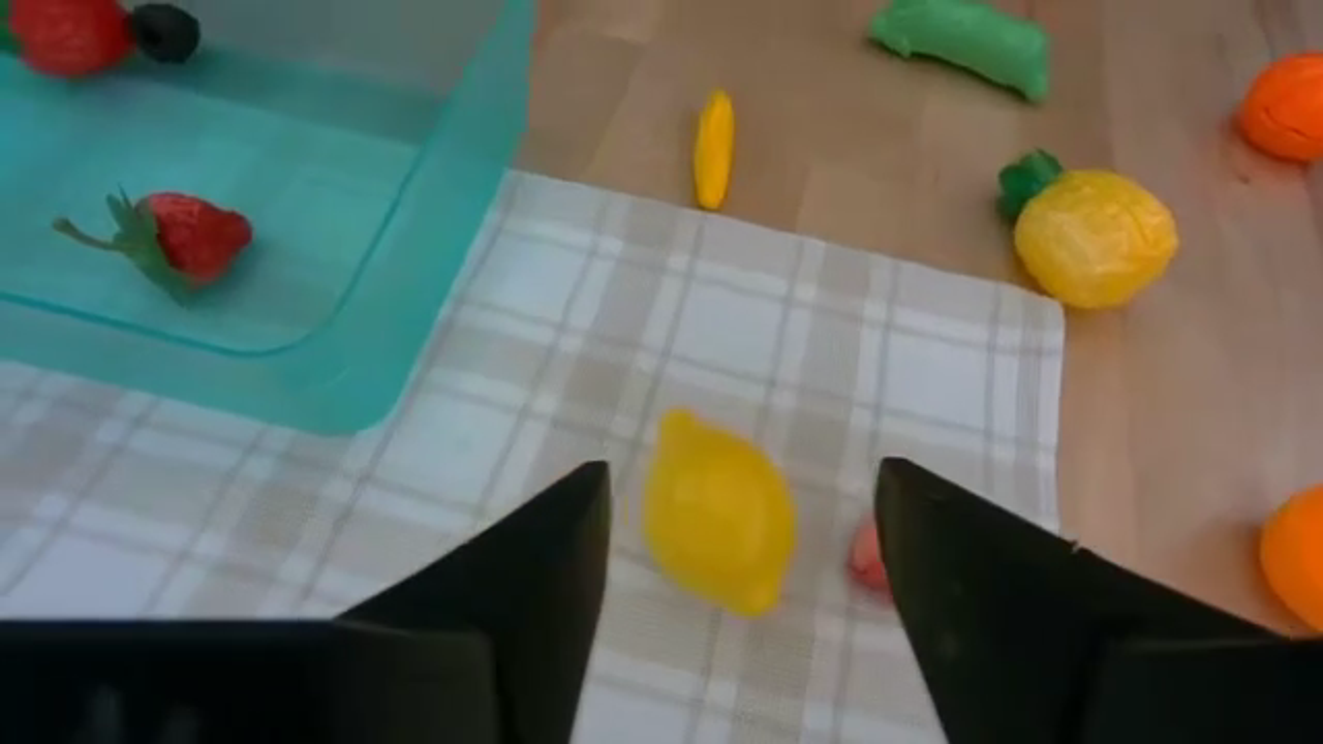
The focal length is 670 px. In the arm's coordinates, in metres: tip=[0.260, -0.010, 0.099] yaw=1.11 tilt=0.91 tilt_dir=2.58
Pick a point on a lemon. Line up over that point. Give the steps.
Lemon: pixel (718, 509)
Spot straight below the gripper: (660, 629)
Gap right in the image ~ 0.012 m
Gap up in the image ~ 0.024 m
Image right, in the arm's axes = (cos(yaw), sin(yaw)) = (cos(1.11), sin(1.11)) = (0.445, 0.896)
Image up, in the arm's axes = (-sin(yaw), cos(yaw)) = (-0.896, 0.445)
Move = gap right * image right + gap up * image up = 0.012 * (0.445, 0.896) + 0.024 * (-0.896, 0.445) = (-0.016, 0.021) m
Goal = tip + move = (0.260, -0.010) + (-0.016, 0.021) = (0.244, 0.011) m
Distance to move = sqrt((-0.016)**2 + 0.021**2) = 0.026 m
Lined up before moving (within 0.02 m)? 0.026 >= 0.02, so no
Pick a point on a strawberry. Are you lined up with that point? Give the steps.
Strawberry: pixel (180, 238)
Spot straight below the gripper: (660, 629)
Gap right in the image ~ -0.161 m
Gap up in the image ~ 0.112 m
Image right, in the arm's axes = (cos(yaw), sin(yaw)) = (cos(1.11), sin(1.11)) = (0.445, 0.896)
Image up, in the arm's axes = (-sin(yaw), cos(yaw)) = (-0.896, 0.445)
Move = gap right * image right + gap up * image up = -0.161 * (0.445, 0.896) + 0.112 * (-0.896, 0.445) = (-0.172, -0.094) m
Goal = tip + move = (0.260, -0.010) + (-0.172, -0.094) = (0.088, -0.104) m
Distance to move = sqrt((-0.172)**2 + (-0.094)**2) = 0.196 m
Lined up (within 0.02 m)? 0.196 >= 0.02, so no
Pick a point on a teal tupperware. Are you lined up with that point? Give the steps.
Teal tupperware: pixel (333, 122)
Spot straight below the gripper: (660, 629)
Gap right in the image ~ -0.141 m
Gap up in the image ~ 0.201 m
Image right, in the arm's axes = (cos(yaw), sin(yaw)) = (cos(1.11), sin(1.11)) = (0.445, 0.896)
Image up, in the arm's axes = (-sin(yaw), cos(yaw)) = (-0.896, 0.445)
Move = gap right * image right + gap up * image up = -0.141 * (0.445, 0.896) + 0.201 * (-0.896, 0.445) = (-0.243, -0.037) m
Goal = tip + move = (0.260, -0.010) + (-0.243, -0.037) = (0.017, -0.047) m
Distance to move = sqrt((-0.243)**2 + (-0.037)**2) = 0.246 m
Lined up (within 0.02 m)? 0.246 >= 0.02, so no
